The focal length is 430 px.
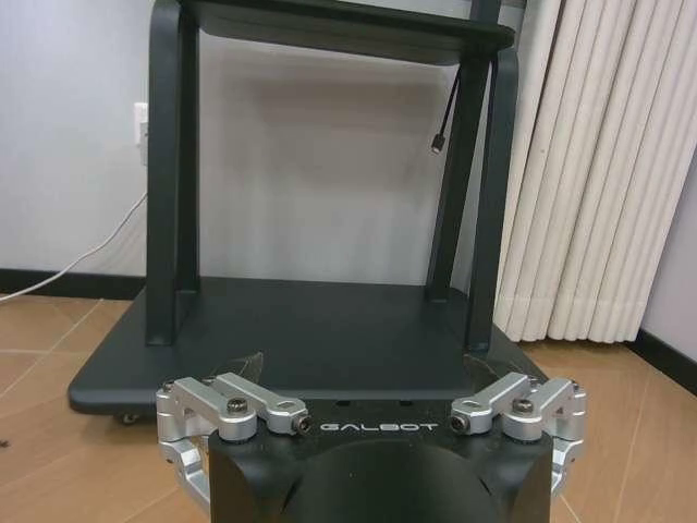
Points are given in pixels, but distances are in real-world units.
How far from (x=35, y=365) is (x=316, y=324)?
47.8cm

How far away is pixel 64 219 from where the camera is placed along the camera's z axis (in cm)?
90.2

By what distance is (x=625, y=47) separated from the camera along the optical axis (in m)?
0.763

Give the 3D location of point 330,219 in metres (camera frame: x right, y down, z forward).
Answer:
(-0.030, -0.102, 0.958)

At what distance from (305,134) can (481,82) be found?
358mm

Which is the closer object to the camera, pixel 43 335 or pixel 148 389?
pixel 148 389

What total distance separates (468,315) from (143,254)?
2.287 feet

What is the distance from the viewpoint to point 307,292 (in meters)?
0.902

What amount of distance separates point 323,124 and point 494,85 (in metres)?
0.357

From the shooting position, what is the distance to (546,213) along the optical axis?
840 millimetres

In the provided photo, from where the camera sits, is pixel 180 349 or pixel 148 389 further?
pixel 180 349

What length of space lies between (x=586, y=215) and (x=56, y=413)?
994 mm

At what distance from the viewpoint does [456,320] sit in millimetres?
842

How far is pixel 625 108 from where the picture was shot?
0.795 metres

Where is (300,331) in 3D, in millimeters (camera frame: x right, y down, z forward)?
(-76, 115, 736)

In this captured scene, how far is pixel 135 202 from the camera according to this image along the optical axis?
0.905m

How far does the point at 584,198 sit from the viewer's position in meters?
0.852

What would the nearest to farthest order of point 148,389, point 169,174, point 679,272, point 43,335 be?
point 148,389
point 169,174
point 43,335
point 679,272

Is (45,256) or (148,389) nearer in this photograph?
(148,389)

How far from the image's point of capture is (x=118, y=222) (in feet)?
3.004

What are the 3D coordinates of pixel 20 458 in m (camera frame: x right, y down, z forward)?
(-0.409, 0.244, 0.533)

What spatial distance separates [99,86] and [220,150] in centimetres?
25.5

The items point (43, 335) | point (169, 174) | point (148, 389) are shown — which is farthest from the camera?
point (43, 335)
